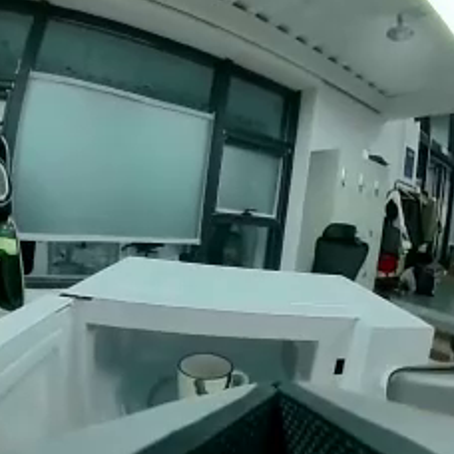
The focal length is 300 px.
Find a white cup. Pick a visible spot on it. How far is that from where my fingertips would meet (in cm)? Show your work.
Where the fingertips would meet: at (283, 381), depth ~ 11.0 cm
White cup: at (204, 373), depth ~ 37.7 cm
Ahead = object depth - fingertip depth = 37.7 - 11.0 = 26.7 cm
Right of the fingertips ~ -8.6 cm
Down from the fingertips ~ 12.0 cm
Straight-line distance = sqrt(ahead**2 + right**2 + down**2) = sqrt(26.7**2 + (-8.6)**2 + 12.0**2) = 30.5 cm
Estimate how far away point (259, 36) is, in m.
2.32
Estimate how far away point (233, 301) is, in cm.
35.8
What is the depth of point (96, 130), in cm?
204.6
